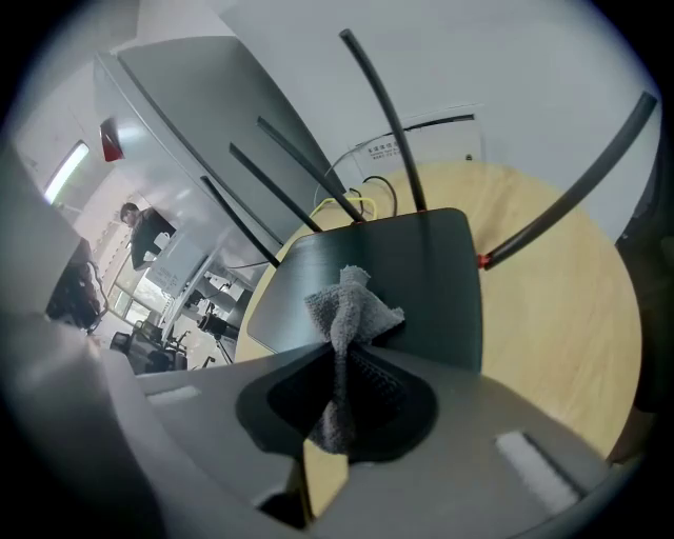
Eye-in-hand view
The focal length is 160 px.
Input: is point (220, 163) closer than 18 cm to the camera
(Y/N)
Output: N
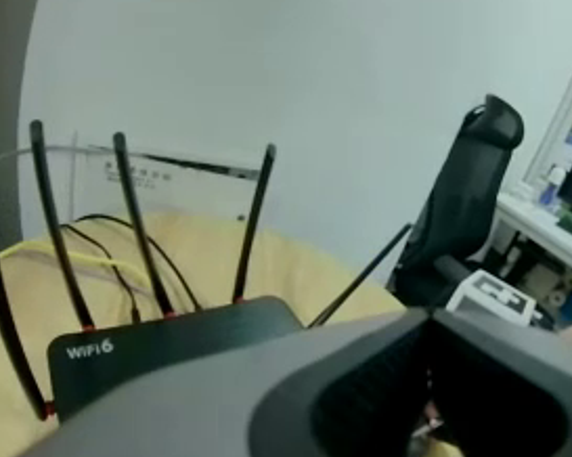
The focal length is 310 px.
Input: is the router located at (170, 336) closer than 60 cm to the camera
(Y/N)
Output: Y
